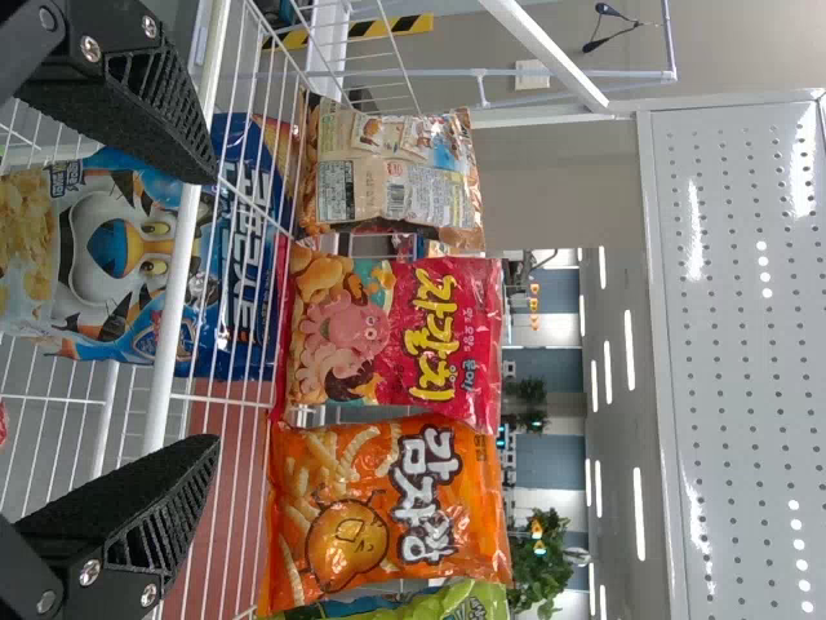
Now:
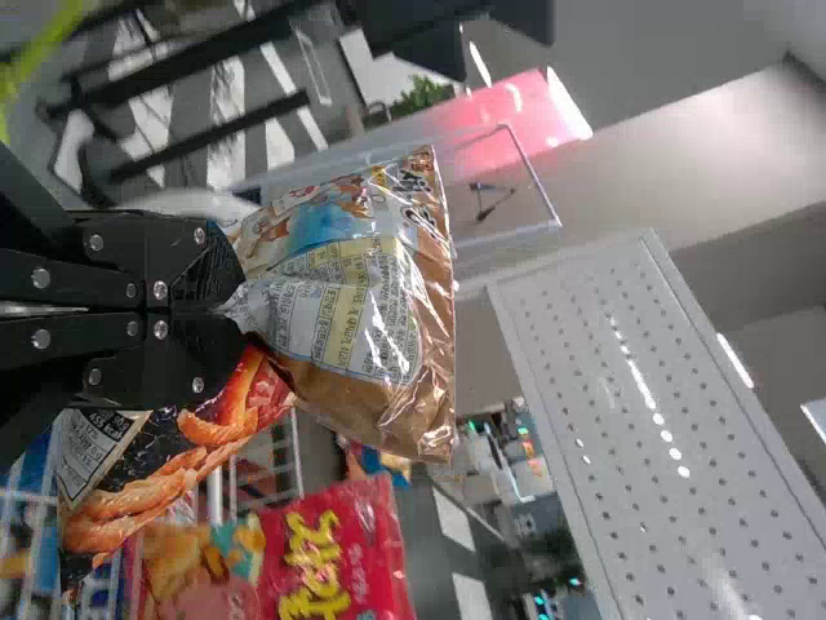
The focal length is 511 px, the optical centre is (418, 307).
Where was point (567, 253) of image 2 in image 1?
[732, 100]
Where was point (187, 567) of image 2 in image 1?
[332, 286]
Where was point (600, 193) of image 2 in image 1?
[729, 55]
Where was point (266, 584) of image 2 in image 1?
[395, 316]
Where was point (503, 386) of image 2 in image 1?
[549, 234]
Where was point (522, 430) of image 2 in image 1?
[533, 285]
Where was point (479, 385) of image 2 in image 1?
[526, 226]
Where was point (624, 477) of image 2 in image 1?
[714, 316]
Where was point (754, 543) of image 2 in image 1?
[807, 393]
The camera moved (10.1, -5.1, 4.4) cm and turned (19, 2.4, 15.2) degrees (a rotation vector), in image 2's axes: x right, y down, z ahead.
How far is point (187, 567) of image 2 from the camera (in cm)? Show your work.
Match in image 1: (332, 286)
Lens distortion: small
Corrected for the turn = (332, 286) rotated by (-19, -2.4, -15.2) degrees = (326, 487)
Disparity in x = 326 - 187 = 139 px
Pixels from centre = 326 - 418 = -92 px
Depth = (focal length * move right - pixels from centre * move ahead) / disparity = (511 * 10.1 - (-92) * 4.4) / 139 = (5161.1 - (-404.8)) / 139 = 5565.9 / 139 = 40.0 cm
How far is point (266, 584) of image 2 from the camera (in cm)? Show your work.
Match in image 1: (395, 316)
Lens distortion: small
Corrected for the turn = (395, 316) rotated by (-19, -2.4, -15.2) degrees = (398, 501)
Disparity in x = 398 - 266 = 132 px
Pixels from centre = 398 - 418 = -20 px
Depth = (focal length * move right - pixels from centre * move ahead) / disparity = (511 * 10.1 - (-20) * 4.4) / 132 = (5161.1 - (-88)) / 132 = 5249.1 / 132 = 39.8 cm
